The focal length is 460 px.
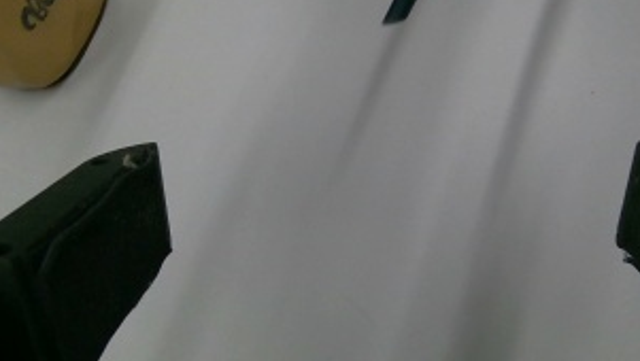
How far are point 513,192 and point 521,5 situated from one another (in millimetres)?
79

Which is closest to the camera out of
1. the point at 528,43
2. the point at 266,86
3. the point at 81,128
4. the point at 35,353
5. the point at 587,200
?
the point at 35,353

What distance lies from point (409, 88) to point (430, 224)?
0.056 m

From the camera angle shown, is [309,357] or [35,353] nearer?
[35,353]

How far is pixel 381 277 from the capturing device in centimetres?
16.8

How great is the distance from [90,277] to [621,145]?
0.164 m

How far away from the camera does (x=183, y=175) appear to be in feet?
0.676

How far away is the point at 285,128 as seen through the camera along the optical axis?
196 mm

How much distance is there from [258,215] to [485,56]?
111 millimetres

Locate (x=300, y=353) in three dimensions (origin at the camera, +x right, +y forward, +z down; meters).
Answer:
(-0.006, 0.170, 0.062)

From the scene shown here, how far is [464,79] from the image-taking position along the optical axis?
0.177 meters

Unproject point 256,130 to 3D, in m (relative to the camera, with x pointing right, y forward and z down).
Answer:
(-0.027, 0.201, -0.022)

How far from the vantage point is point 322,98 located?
0.639ft

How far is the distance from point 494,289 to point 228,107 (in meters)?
0.133

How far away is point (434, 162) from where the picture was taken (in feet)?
0.565

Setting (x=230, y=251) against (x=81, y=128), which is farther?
(x=81, y=128)

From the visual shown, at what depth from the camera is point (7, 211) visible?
231 millimetres

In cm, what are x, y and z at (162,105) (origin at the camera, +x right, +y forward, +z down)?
(-7.2, 22.0, -3.5)

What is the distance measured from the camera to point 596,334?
0.464 ft

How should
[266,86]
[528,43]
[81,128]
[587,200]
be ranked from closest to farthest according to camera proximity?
[587,200], [528,43], [266,86], [81,128]

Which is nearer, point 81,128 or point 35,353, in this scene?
point 35,353

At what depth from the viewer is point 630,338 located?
13.8 cm
